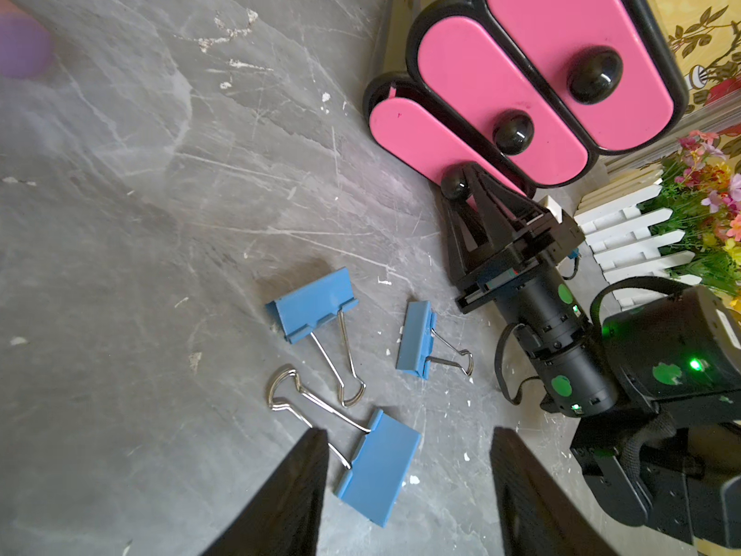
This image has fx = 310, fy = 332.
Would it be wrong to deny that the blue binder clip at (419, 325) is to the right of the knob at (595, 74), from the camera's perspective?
no
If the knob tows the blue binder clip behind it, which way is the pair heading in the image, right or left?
right
